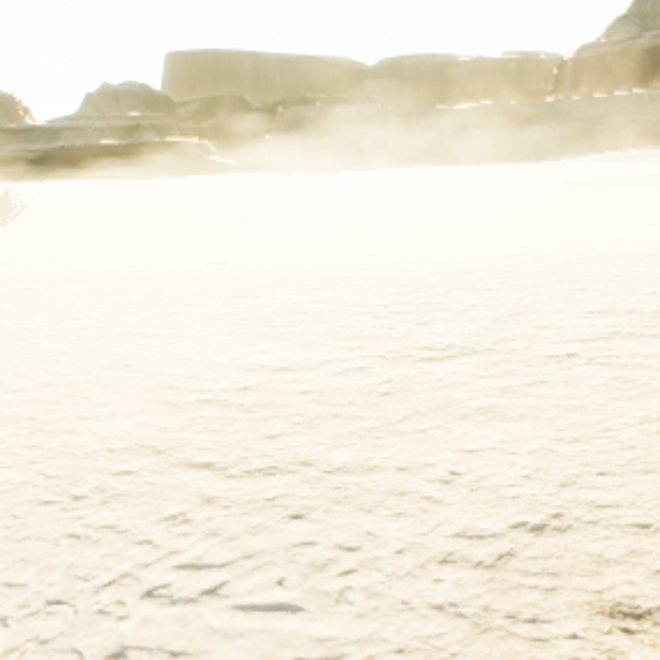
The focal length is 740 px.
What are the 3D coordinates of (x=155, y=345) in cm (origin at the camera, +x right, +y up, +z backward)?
(-126, -14, -554)

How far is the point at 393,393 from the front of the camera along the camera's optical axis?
407 centimetres

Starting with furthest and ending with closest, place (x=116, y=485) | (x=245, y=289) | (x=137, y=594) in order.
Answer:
(x=245, y=289) → (x=116, y=485) → (x=137, y=594)

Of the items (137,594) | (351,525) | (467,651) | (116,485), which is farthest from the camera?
(116,485)

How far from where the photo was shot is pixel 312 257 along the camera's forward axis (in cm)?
1037

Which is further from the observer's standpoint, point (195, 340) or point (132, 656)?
point (195, 340)

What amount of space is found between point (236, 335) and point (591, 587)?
3976mm

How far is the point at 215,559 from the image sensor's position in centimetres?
240

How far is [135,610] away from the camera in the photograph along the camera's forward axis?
2.14 metres

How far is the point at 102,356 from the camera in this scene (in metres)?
5.27

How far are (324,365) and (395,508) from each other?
2.10 m

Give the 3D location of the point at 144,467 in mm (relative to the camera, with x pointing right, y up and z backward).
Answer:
(-797, -609, -3226)

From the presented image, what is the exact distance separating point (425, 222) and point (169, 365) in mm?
11112

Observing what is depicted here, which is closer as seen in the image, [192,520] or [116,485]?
[192,520]

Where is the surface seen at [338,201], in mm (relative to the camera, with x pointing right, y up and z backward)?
(353, 4145, -25075)

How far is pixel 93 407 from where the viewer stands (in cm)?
412

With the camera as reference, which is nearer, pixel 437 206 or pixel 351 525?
pixel 351 525

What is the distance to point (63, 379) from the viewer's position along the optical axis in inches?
186

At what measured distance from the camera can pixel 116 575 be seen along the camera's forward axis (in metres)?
2.34

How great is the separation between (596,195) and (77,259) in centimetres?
1710

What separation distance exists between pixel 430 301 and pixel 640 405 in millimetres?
3219

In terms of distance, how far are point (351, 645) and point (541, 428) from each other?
181 cm

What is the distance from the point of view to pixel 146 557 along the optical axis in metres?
2.45
